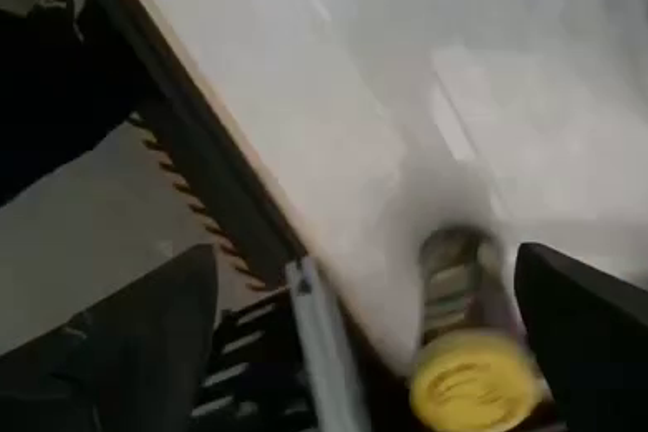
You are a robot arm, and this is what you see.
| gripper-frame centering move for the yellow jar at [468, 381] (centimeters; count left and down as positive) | -4.6, 9.7 |
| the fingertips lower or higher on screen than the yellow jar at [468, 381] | higher |
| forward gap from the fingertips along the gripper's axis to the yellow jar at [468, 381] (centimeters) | 8.1 |
